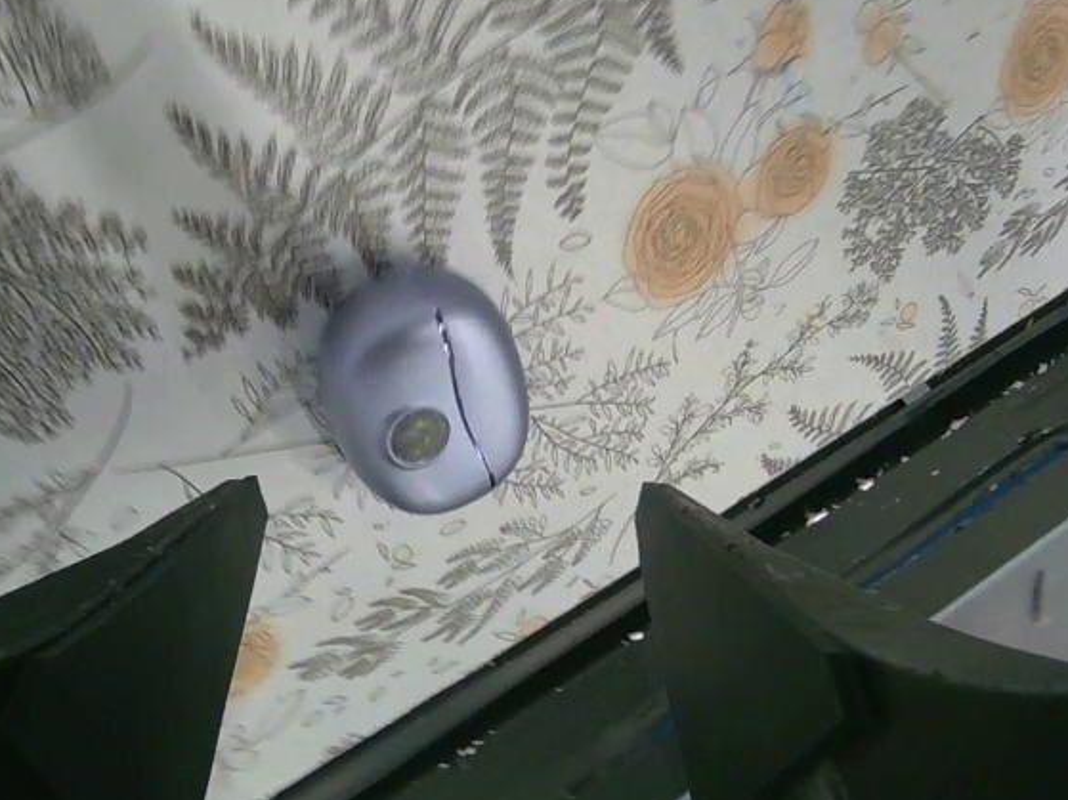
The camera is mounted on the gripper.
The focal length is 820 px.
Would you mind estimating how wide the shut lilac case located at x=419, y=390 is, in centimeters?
Approximately 4.8 cm.
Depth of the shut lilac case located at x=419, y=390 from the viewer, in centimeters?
It's roughly 18.7 cm from the lens.
